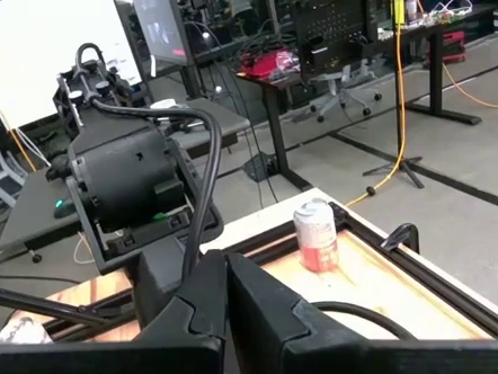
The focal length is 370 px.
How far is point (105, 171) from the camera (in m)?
0.228
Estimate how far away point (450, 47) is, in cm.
380.4
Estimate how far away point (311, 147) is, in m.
3.173
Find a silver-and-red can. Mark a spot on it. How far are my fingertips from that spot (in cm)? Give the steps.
Where the fingertips would meet: at (234, 264), depth ≈ 10.9 cm
Silver-and-red can: at (316, 226), depth ≈ 60.8 cm
Forward = object depth − fingertip depth = 60.8 − 10.9 = 49.9 cm
Right of the fingertips ≈ 18.5 cm
Down from the fingertips ≈ 2.2 cm
Distance = √(forward² + right² + down²) = √(49.9² + 18.5² + 2.2²) = 53.3 cm
